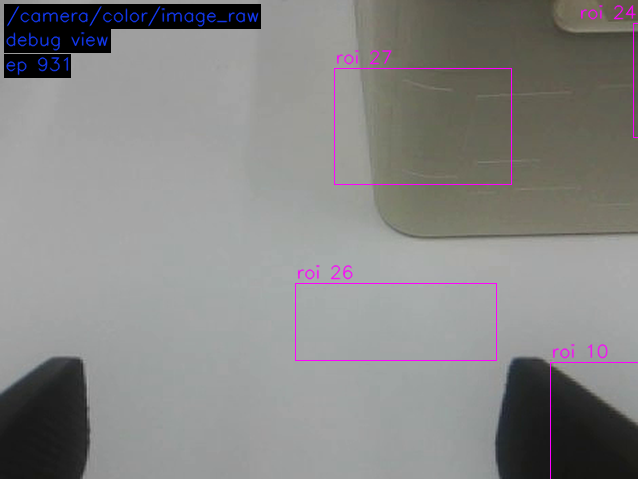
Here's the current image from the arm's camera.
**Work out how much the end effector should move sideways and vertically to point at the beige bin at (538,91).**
right 0.114 m; up 0.022 m

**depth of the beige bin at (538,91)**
about 0.306 m

